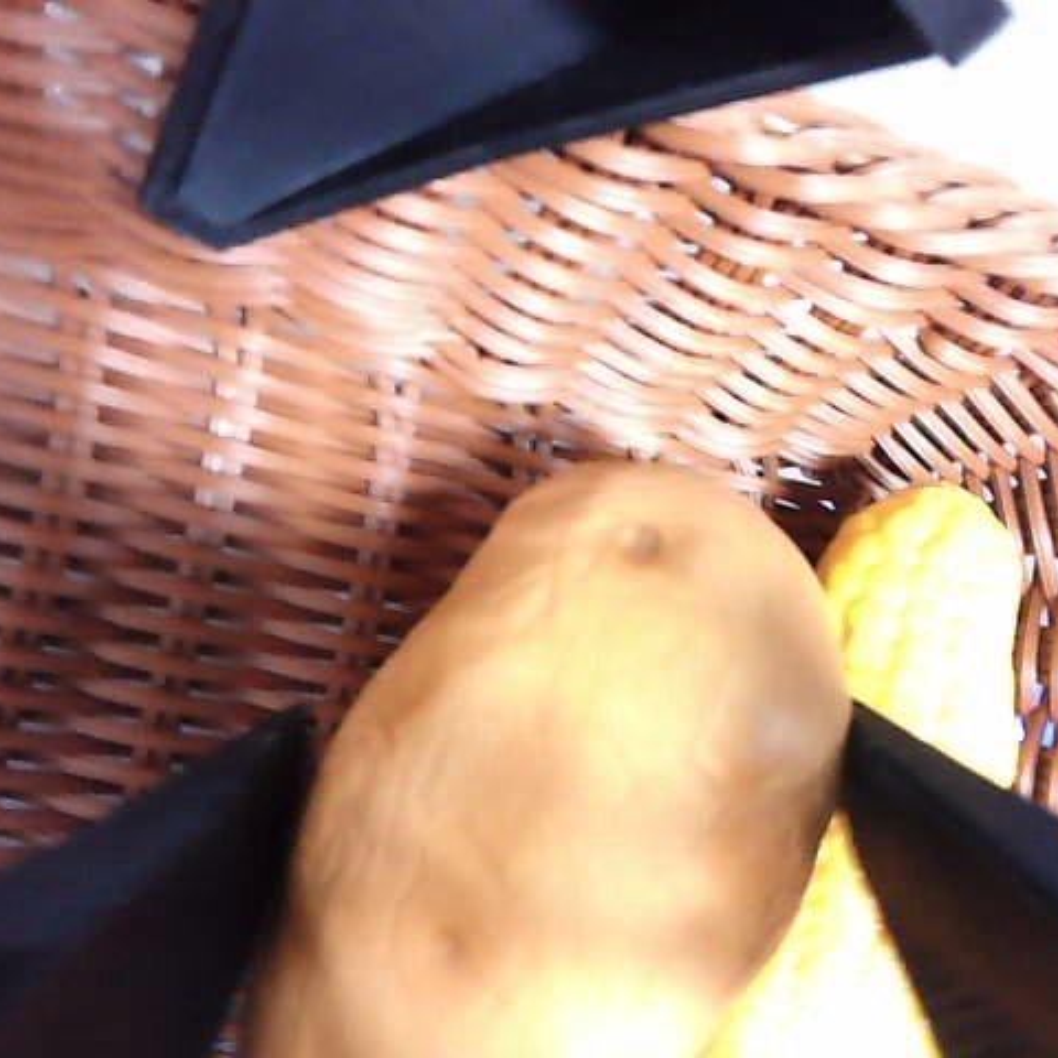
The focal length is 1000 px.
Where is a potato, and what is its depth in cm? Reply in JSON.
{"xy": [576, 794], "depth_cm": 9.6}
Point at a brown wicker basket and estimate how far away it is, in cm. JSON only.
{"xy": [168, 479], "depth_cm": 15.8}
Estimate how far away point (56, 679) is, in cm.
15.8
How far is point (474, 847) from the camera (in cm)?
9.5
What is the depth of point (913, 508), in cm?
16.8
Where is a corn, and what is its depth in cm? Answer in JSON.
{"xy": [918, 571], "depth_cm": 16.0}
